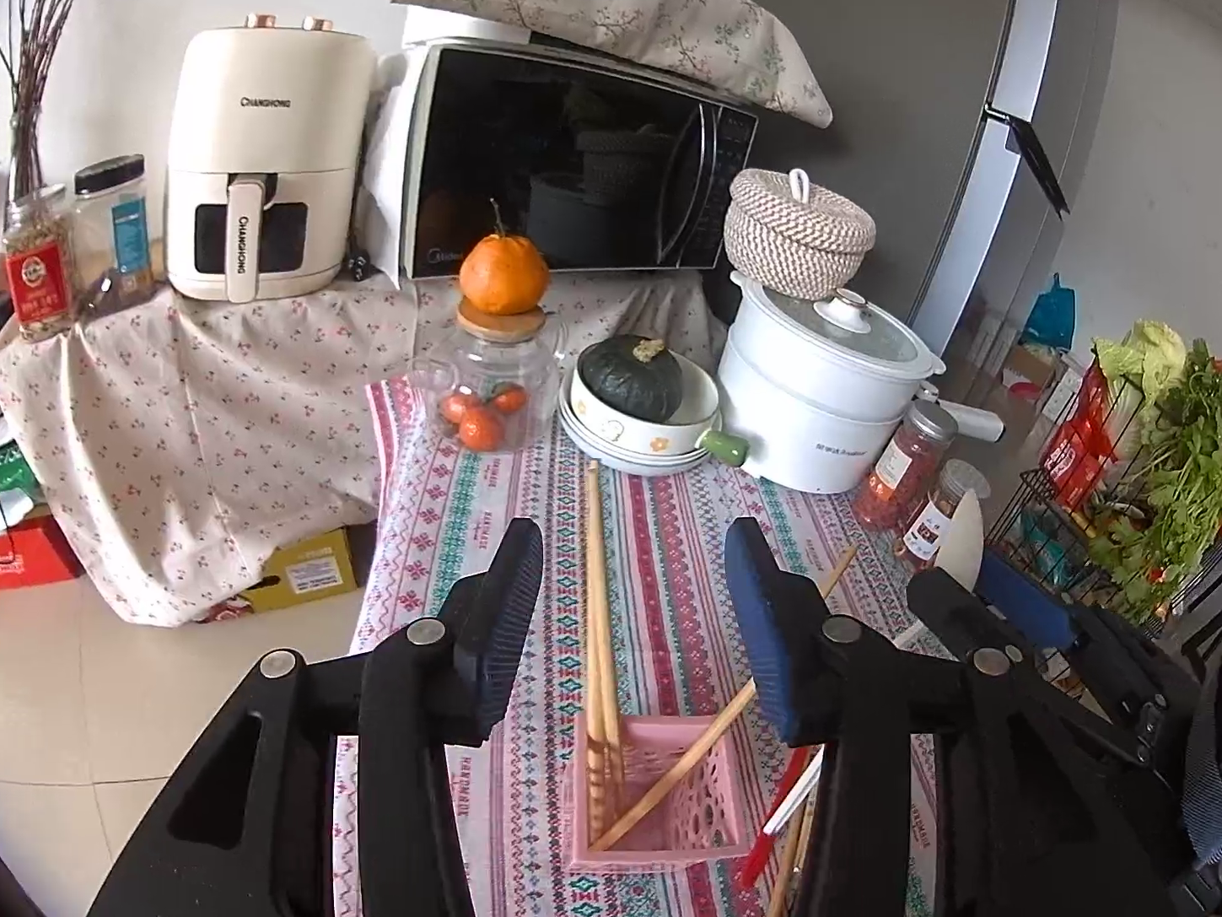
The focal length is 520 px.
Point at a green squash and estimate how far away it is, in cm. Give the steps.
Pixel: (631, 373)
Opposite edges: (578, 361), (682, 388)
Apparent size = √((682 − 578)² + (388 − 361)²) = 107 px
True size ≈ 10.8 cm
Depth = focal length × true size / apparent size = 520 × 10.8 / 107 = 52.5 cm
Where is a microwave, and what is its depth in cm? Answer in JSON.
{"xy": [593, 155], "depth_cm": 55.2}
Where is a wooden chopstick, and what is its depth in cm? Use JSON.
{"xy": [734, 708], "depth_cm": 21.4}
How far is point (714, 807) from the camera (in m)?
0.195
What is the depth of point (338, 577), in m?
0.597
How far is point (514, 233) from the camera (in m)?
0.550
